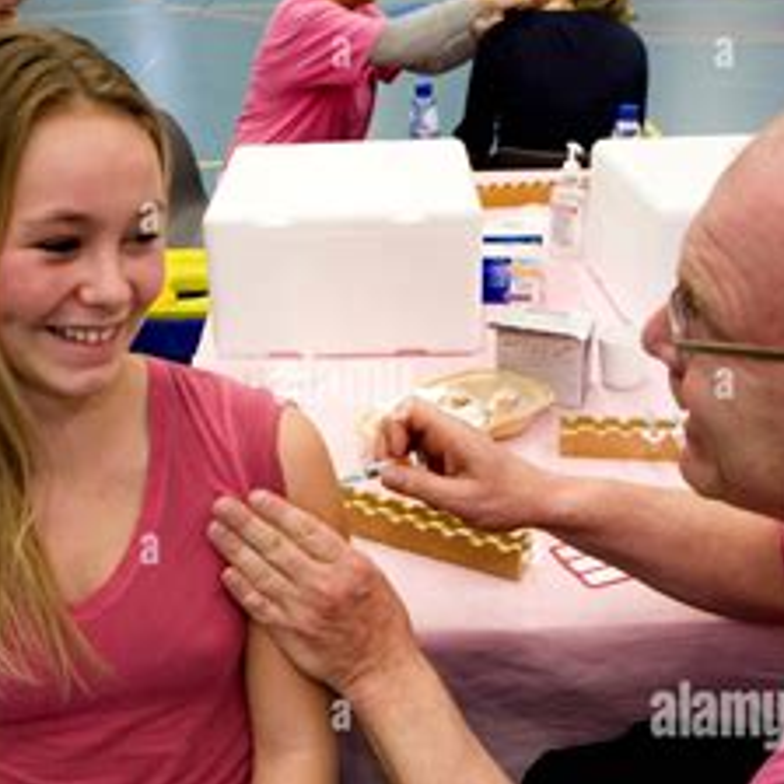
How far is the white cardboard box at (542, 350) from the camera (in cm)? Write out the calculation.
Endpoints: (562, 310), (562, 408)
Real span ~ 18.3 cm
Apparent span = 408 - 310 = 98 px
Focal length ~ 1050 px
Distance = focal length * real span / apparent span = 1050 * 18.3 / 98 = 196.1 cm
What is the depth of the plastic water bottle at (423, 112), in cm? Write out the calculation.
Endpoints: (425, 78), (425, 139)
Real span ~ 19.3 cm
Apparent span = 139 - 78 = 61 px
Distance = focal length * real span / apparent span = 1050 * 19.3 / 61 = 332.2 cm
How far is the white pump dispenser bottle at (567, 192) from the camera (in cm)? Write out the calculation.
Endpoints: (573, 142), (560, 256)
Real span ~ 29.7 cm
Apparent span = sqrt((573 - 560)**2 + (256 - 142)**2) = 115 px
Distance = focal length * real span / apparent span = 1050 * 29.7 / 115 = 271.2 cm
